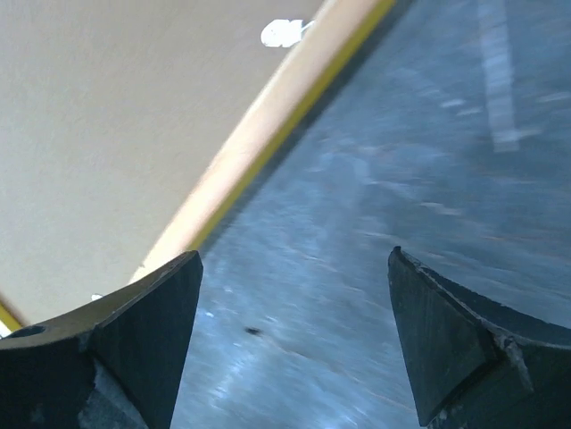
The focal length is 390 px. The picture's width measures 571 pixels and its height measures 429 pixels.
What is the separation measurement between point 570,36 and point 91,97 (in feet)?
0.737

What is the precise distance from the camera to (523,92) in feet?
0.463

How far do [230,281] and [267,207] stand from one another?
0.054m

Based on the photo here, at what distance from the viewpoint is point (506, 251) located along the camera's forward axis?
0.161 m

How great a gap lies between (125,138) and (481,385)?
20.7cm

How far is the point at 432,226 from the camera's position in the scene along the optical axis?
170mm

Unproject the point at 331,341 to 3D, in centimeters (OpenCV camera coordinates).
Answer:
(2.5, 7.0, 21.0)

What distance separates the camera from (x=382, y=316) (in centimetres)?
19.3

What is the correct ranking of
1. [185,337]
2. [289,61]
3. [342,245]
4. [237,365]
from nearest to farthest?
[185,337], [289,61], [342,245], [237,365]

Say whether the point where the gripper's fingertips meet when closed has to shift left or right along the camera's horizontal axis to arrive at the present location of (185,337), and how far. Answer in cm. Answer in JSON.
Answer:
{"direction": "left", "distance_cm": 3.7}

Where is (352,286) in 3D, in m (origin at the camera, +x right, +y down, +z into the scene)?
(0.034, 0.036, 0.194)

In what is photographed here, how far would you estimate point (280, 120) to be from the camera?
171mm

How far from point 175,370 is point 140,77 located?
5.93 inches

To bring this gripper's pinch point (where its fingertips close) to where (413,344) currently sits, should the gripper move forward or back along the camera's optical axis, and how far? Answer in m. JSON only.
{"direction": "back", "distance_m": 0.033}

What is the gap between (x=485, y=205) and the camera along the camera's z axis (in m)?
0.158

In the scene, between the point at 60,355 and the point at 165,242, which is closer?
the point at 60,355

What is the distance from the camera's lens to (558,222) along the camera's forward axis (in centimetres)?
15.0

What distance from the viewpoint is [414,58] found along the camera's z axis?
15.2cm

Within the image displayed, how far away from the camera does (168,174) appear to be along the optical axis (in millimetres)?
214

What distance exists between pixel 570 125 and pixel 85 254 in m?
0.275

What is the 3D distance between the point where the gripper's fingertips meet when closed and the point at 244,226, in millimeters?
65

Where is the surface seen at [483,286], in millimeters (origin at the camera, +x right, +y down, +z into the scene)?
(88, 32, 169)

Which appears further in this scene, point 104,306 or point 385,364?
point 385,364

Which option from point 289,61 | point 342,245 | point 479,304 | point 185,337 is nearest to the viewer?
point 479,304

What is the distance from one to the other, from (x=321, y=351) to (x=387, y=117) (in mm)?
131

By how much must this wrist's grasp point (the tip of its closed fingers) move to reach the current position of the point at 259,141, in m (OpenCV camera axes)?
(-0.015, -0.051, 0.029)

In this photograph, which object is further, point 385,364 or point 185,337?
point 385,364
